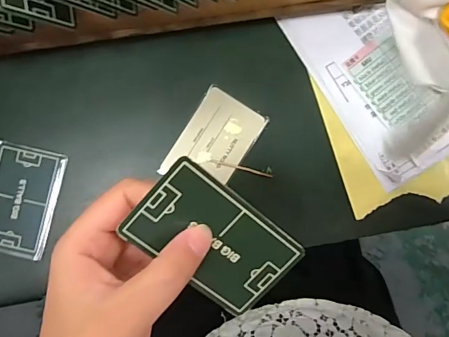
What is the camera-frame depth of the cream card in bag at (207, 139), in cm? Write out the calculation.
Opposite edges: (159, 174), (268, 174)
Real size parallel to the image plane ≈ 9.2 cm
Size in the image = 268 - 159 = 109 px
Focal length ≈ 410 px
Depth = focal length * real size / size in the image = 410 * 9.2 / 109 = 34.6 cm
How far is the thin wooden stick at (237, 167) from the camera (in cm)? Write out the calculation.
Opposite edges: (208, 161), (272, 175)
Real size parallel to the image plane ≈ 5.6 cm
Size in the image = sqrt((272 - 208)^2 + (175 - 161)^2) = 66 px
Depth = focal length * real size / size in the image = 410 * 5.6 / 66 = 34.8 cm
